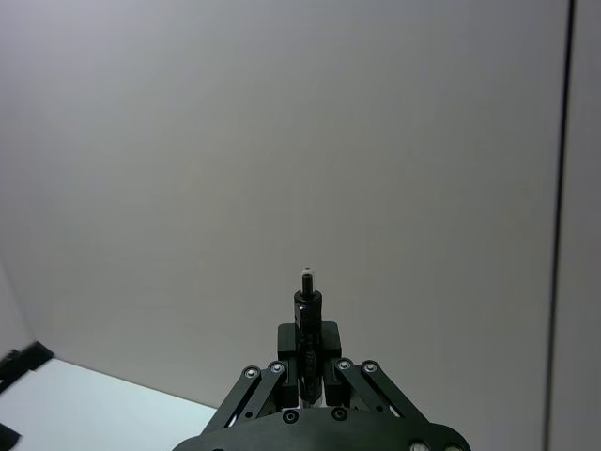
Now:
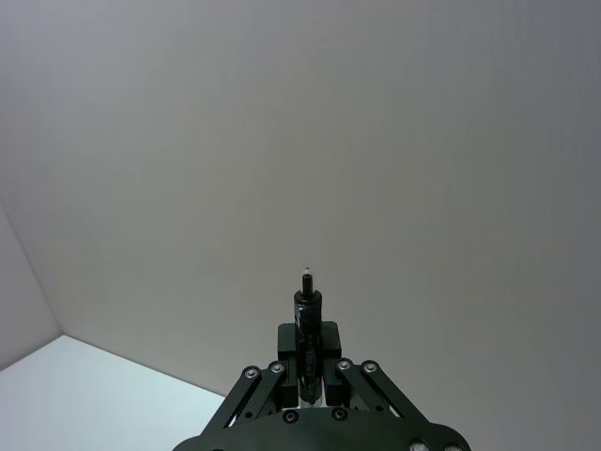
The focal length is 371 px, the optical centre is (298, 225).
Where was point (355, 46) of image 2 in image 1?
[305, 147]
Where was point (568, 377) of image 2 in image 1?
[443, 370]
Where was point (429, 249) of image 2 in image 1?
[354, 283]
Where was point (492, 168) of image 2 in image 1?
[391, 232]
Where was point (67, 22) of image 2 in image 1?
[83, 95]
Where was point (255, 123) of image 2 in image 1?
[234, 188]
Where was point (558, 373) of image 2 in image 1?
[437, 367]
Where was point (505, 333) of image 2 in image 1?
[405, 341]
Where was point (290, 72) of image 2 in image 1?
[261, 157]
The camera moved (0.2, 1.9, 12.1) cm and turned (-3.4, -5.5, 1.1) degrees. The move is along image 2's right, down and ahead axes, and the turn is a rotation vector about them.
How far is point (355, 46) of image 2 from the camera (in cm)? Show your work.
Match in image 1: (305, 147)
Lens distortion: small
Corrected for the turn = (305, 147) rotated by (3.4, 5.5, -1.1) degrees = (339, 123)
Parallax in y = 123 - 46 = 77 px
Pixels from centre = 123 - 225 = -102 px
Depth = (focal length * move down - pixels from centre * move ahead) / parallax = (371 * 1.9 - (-102) * 12.1) / 77 = (704.9 - (-1234.2)) / 77 = 1939.1 / 77 = 25.2 cm
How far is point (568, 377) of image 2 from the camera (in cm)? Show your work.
Match in image 1: (443, 370)
Lens distortion: small
Corrected for the turn = (443, 370) rotated by (3.4, 5.5, -1.1) degrees = (485, 348)
Parallax in x = 485 - 568 = -83 px
Pixels from centre = 485 - 298 = 187 px
Depth = (focal length * move right - pixels from centre * move ahead) / parallax = (371 * 0.2 - 187 * 12.1) / (-83) = (74.2 - 2262.7) / (-83) = -2188.5 / (-83) = 26.4 cm
